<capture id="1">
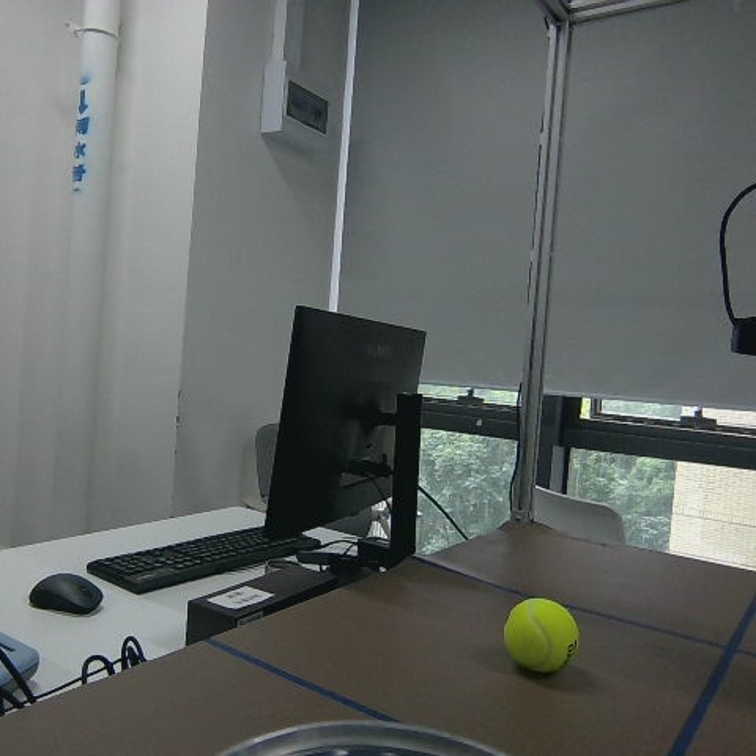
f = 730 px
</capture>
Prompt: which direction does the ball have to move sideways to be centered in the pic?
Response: left

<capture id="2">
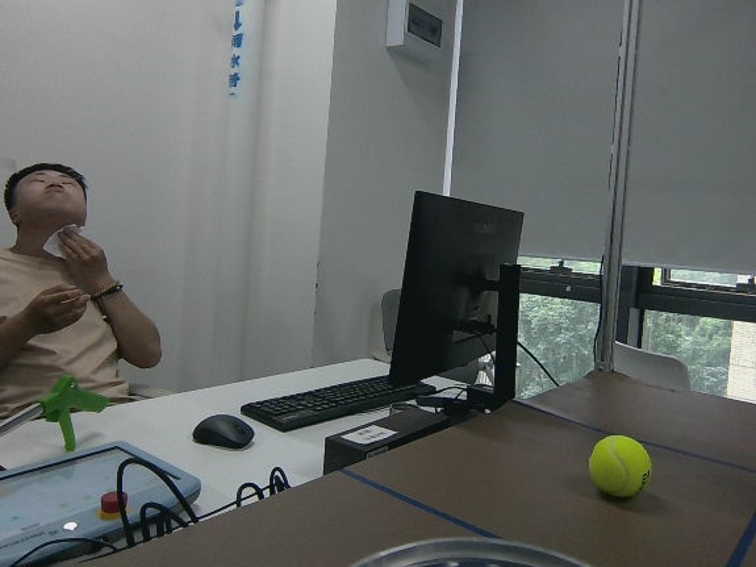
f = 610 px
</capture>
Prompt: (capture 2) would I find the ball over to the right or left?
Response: right

